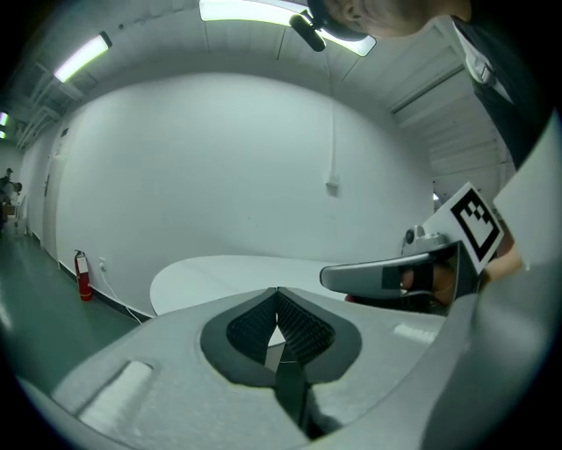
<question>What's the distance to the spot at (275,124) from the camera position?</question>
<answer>Around 79.9 centimetres.</answer>
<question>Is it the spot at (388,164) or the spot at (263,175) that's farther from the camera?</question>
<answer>The spot at (388,164).</answer>
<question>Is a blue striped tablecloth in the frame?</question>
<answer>No.</answer>
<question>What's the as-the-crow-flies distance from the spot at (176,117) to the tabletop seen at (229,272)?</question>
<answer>Around 114.3 centimetres.</answer>
